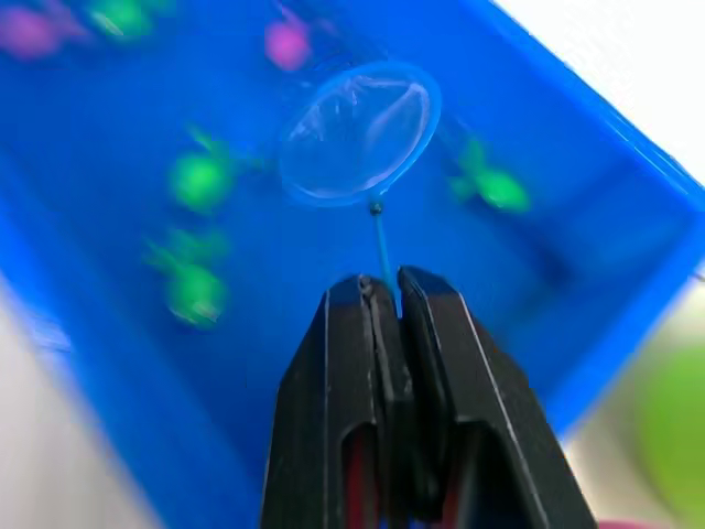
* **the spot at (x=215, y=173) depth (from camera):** 18.3 cm
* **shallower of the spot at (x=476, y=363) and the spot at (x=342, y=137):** The spot at (x=476, y=363)
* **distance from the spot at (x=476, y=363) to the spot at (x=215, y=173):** 15.2 cm
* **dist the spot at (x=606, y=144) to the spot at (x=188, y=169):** 16.8 cm
